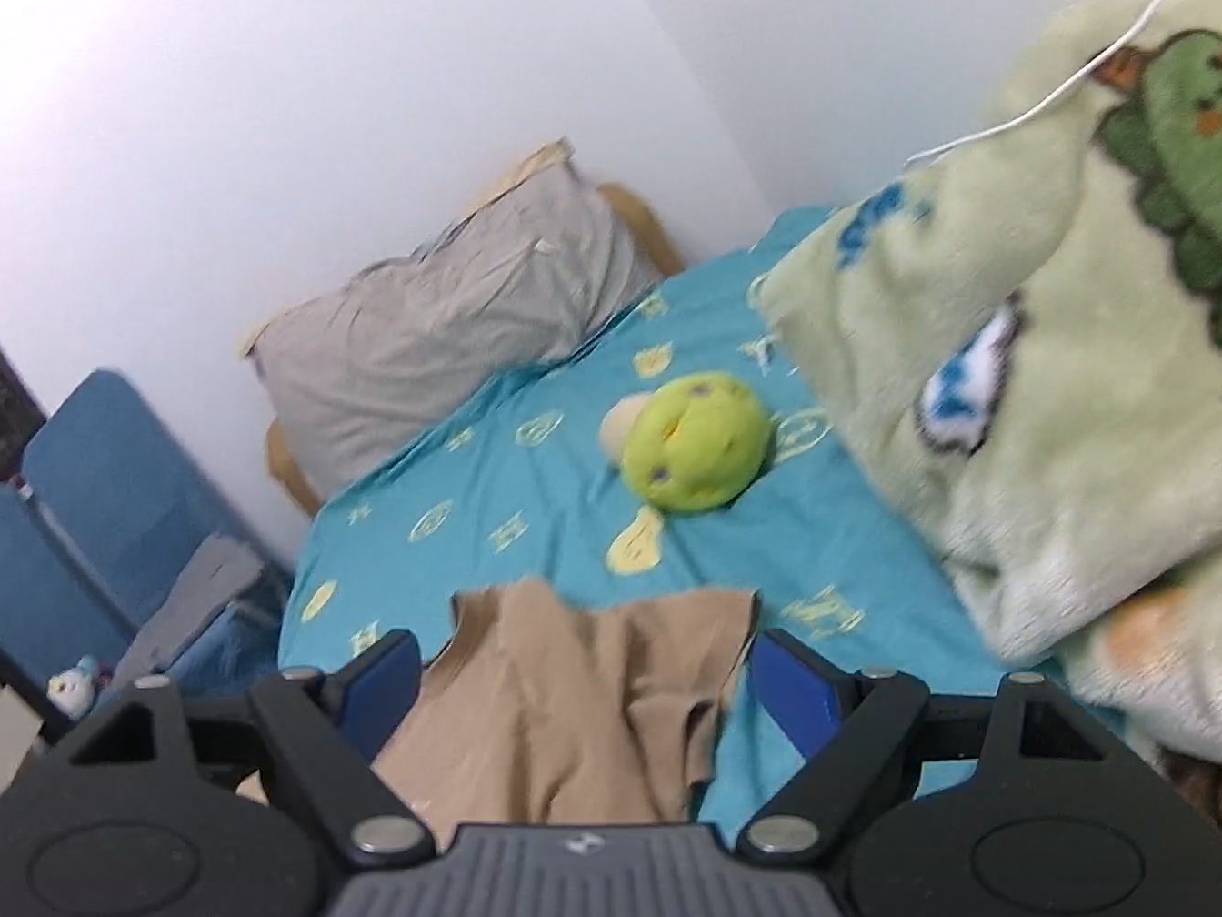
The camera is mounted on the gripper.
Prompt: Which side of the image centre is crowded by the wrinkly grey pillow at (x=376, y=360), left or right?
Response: left

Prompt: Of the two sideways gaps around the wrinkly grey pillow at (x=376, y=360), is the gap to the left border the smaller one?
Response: yes

